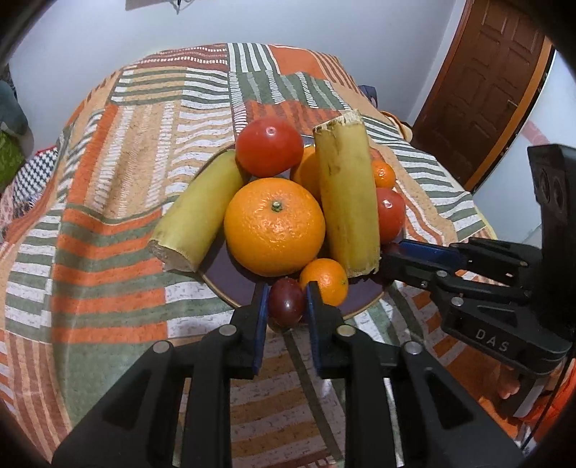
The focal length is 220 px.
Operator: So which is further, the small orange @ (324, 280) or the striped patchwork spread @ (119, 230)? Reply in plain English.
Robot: Comparing the small orange @ (324, 280) with the striped patchwork spread @ (119, 230), the object at greater depth is the striped patchwork spread.
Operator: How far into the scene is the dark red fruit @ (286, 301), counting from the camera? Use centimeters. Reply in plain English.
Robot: From where the picture was taken, the dark red fruit @ (286, 301) is about 11.0 centimeters away.
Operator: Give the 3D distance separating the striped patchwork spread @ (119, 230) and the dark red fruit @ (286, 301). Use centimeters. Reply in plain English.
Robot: Taking depth into account, the striped patchwork spread @ (119, 230) and the dark red fruit @ (286, 301) are 16.2 centimeters apart.
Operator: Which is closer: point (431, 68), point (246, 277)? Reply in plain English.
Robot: Of the two, point (431, 68) and point (246, 277), the one nearest the camera is point (246, 277).
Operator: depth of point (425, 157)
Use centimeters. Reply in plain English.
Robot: From where the picture was taken, point (425, 157) is about 31.6 centimeters away.
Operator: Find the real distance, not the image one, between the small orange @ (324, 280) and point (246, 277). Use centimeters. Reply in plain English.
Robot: Measured in 3D, the distance from the small orange @ (324, 280) to point (246, 277) is 5.4 centimeters.
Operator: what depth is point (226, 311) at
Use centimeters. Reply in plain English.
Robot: The depth at point (226, 311) is 13.7 centimeters.
